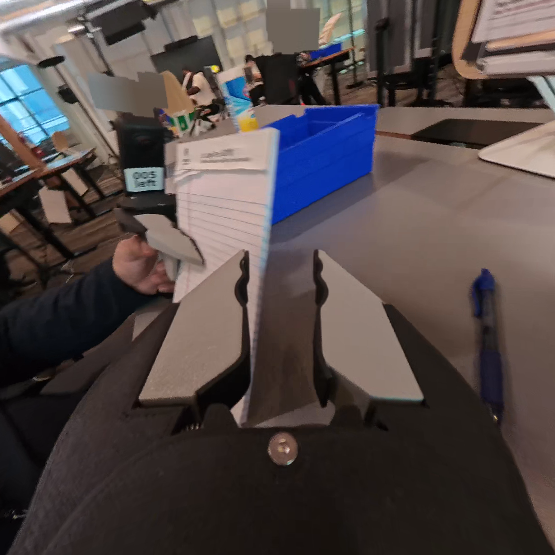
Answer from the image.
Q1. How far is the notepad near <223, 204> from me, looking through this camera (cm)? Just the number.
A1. 18.4

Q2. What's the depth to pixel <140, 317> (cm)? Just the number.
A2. 33.5

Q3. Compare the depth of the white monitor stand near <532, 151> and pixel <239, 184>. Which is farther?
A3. white monitor stand near <532, 151>

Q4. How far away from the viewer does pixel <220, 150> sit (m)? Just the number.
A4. 0.179

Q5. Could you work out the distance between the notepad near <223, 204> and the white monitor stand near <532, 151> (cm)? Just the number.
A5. 44.2

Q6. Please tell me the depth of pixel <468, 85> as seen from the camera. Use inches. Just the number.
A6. 78.0

